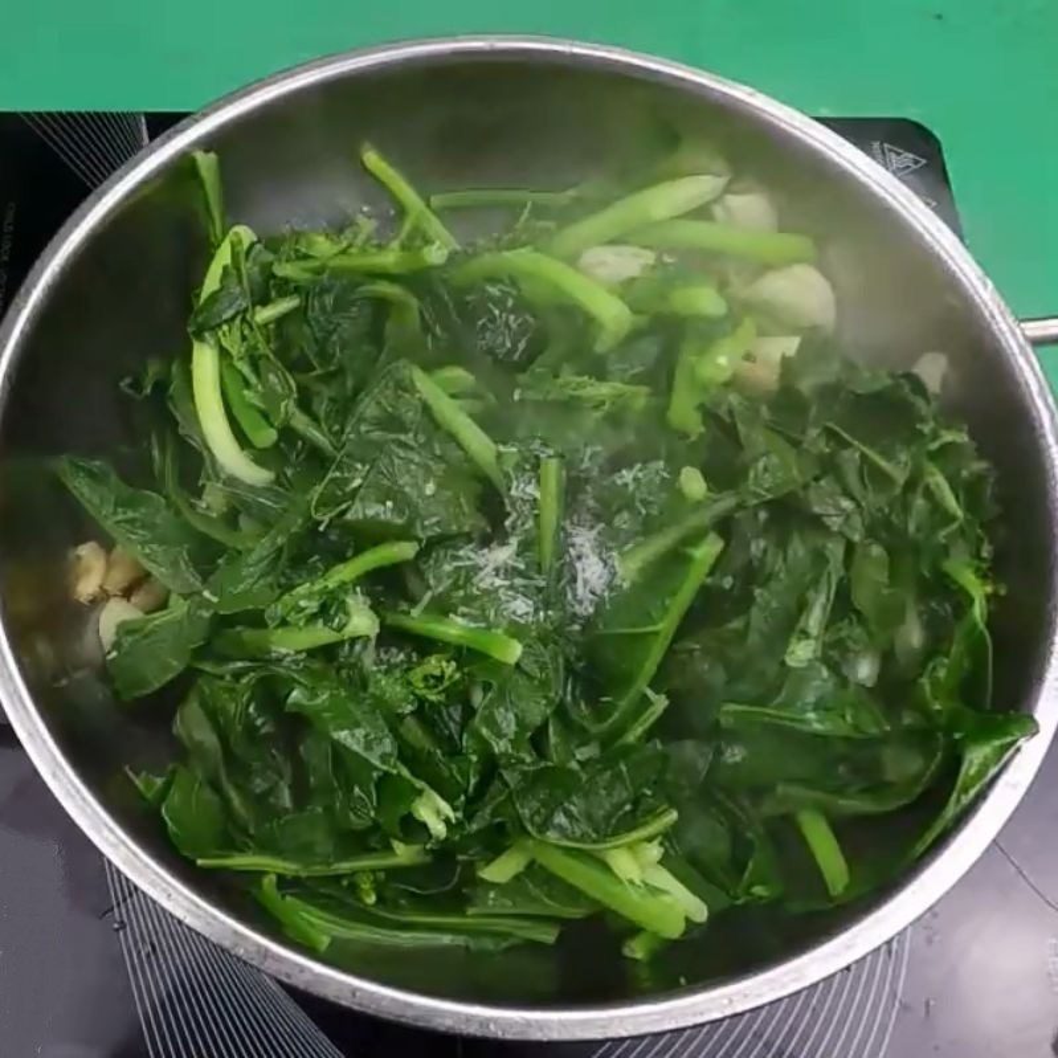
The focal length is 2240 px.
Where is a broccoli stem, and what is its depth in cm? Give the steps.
Location: (212, 379)
Opposite edges: (225, 236), (225, 472)
Apparent size = 472 - 236 = 236 px
Actual size ≈ 6.5 cm
Distance = focal length × actual size / apparent size = 2240 × 6.5 / 236 = 61.7 cm
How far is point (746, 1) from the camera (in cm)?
79.8
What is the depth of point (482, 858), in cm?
58.8
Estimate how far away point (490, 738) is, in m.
0.579
